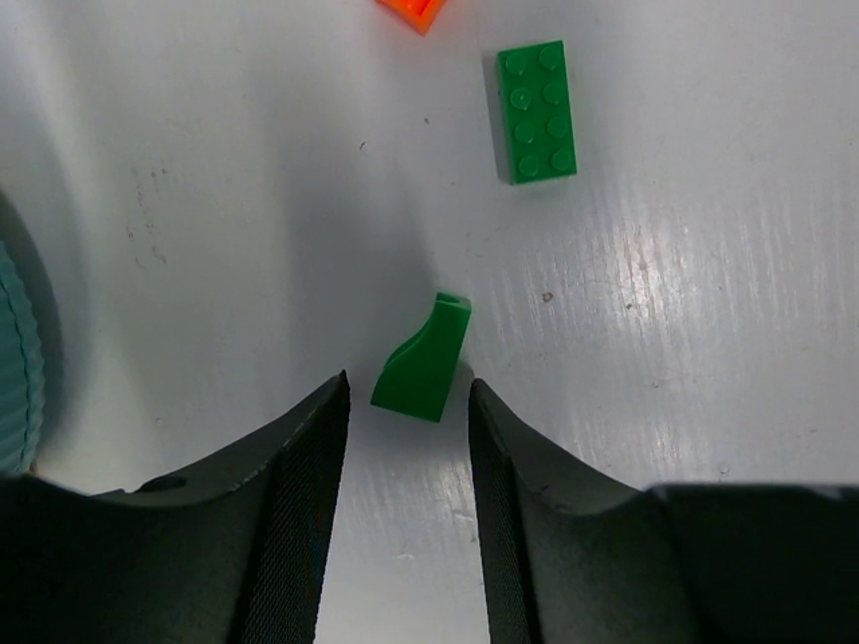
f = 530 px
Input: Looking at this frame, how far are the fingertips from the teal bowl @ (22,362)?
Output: 3.9 inches
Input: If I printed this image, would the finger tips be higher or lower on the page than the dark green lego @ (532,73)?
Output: lower
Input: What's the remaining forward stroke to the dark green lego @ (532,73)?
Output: 1.8 inches
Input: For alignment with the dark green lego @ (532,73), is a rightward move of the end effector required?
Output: yes
